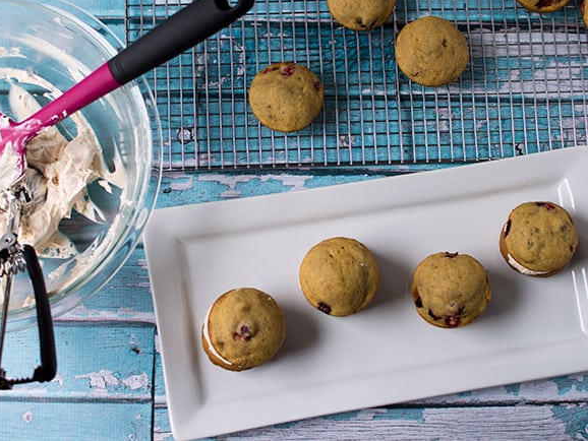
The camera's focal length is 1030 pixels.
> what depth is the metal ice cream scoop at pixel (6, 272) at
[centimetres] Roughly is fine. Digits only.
74
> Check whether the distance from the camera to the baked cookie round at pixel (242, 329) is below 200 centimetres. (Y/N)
Y
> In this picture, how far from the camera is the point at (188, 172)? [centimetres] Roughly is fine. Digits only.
86
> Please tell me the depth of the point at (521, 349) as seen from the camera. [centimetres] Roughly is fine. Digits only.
86
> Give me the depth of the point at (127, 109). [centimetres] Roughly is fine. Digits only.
80
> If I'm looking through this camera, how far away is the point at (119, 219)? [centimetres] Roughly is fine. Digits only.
80
